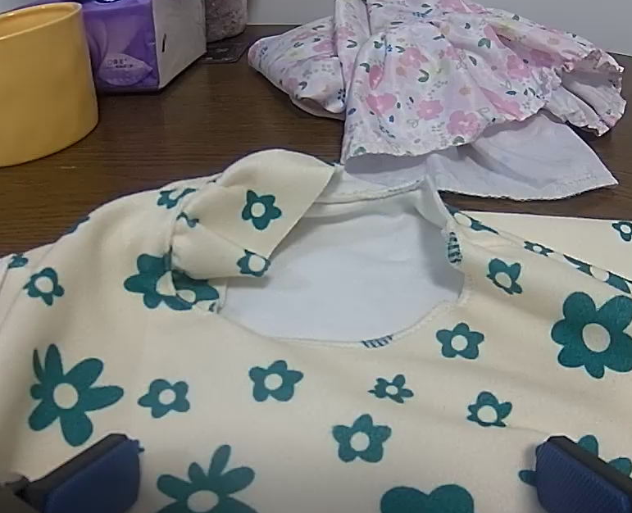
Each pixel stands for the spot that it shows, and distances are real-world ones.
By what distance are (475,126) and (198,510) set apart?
22.6 centimetres

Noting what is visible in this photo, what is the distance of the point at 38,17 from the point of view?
0.35 metres

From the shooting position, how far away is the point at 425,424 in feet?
0.54

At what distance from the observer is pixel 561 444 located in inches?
5.28

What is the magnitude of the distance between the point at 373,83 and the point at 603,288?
7.13 inches

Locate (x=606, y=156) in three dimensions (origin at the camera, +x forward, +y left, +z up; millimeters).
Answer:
(325, -169, 61)

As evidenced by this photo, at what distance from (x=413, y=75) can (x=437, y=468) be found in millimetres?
229

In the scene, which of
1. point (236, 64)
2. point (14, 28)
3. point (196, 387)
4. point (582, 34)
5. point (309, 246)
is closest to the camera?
point (196, 387)

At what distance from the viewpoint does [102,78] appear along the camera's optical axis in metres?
0.40

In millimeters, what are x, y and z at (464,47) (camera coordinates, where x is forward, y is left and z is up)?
(330, -84, 121)

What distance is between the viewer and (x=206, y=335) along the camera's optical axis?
192mm

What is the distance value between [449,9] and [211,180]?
0.23 meters

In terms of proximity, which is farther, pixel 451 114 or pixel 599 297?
pixel 451 114

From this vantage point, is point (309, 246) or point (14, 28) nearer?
point (309, 246)

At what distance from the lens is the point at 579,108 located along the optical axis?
329 millimetres

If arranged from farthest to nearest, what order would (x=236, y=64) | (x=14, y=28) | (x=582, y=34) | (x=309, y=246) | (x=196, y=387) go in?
(x=582, y=34) > (x=236, y=64) > (x=14, y=28) > (x=309, y=246) > (x=196, y=387)

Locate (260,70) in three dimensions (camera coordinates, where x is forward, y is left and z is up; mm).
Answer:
(420, 40, 132)

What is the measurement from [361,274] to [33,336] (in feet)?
0.39

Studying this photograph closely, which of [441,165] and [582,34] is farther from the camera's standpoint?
[582,34]

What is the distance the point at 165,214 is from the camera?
208mm

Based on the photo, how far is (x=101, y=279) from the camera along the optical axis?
0.654 feet

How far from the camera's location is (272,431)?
0.16 meters

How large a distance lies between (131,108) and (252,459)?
29.8 centimetres
